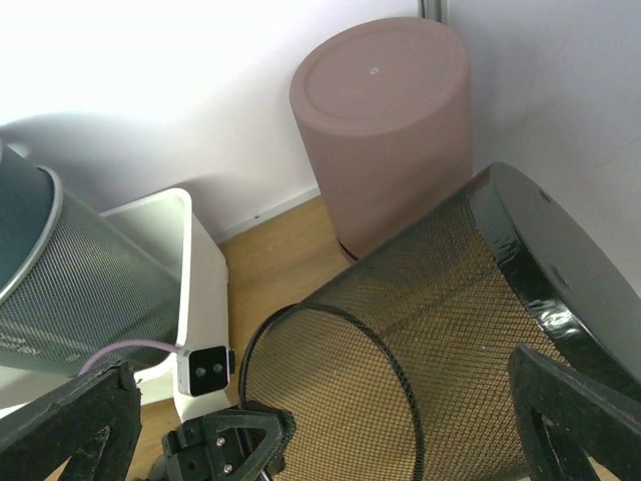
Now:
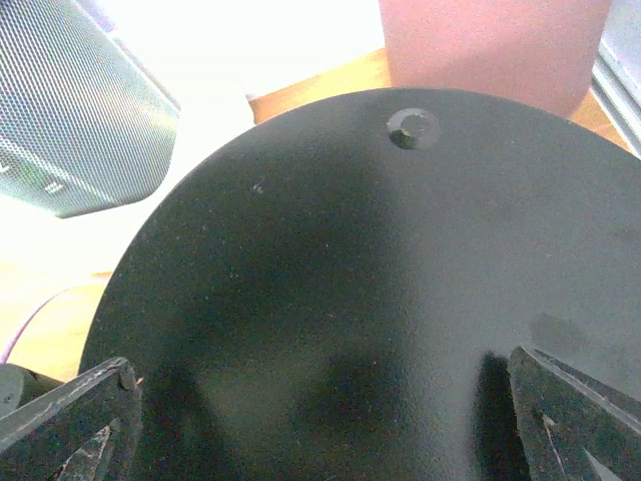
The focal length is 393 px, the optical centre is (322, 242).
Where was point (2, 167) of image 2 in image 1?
[36, 351]
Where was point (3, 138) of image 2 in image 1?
[42, 330]
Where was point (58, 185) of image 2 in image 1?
[77, 355]
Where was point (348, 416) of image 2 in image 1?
out of view
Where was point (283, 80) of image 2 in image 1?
[244, 224]
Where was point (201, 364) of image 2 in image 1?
out of view
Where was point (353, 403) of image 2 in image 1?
out of view
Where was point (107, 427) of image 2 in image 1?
on the gripper
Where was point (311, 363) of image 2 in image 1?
out of view
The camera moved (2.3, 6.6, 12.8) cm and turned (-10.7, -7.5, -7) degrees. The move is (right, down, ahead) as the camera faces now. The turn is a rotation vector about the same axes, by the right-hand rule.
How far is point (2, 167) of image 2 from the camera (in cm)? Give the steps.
Match in image 1: (36, 351)
Lens distortion: small
Corrected for the turn = (36, 351) rotated by (10.7, 7.5, 7) degrees = (108, 241)
Disparity in x = 108 - 2 = 106 px
Pixels from centre = 108 - 322 = -214 px
Depth = (focal length × move right - pixels from centre × move ahead) / disparity = (393 × 2.3 - (-214) × 12.8) / 106 = (903.9 - (-2739.2)) / 106 = 3643.1 / 106 = 34.4 cm
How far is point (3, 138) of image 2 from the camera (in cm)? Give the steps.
Match in image 1: (42, 330)
Lens distortion: small
Corrected for the turn = (42, 330) rotated by (10.7, 7.5, 7) degrees = (113, 223)
Disparity in x = 113 - 3 = 110 px
Pixels from centre = 113 - 322 = -209 px
Depth = (focal length × move right - pixels from centre × move ahead) / disparity = (393 × 2.3 - (-209) × 12.8) / 110 = (903.9 - (-2675.2)) / 110 = 3579.1 / 110 = 32.5 cm
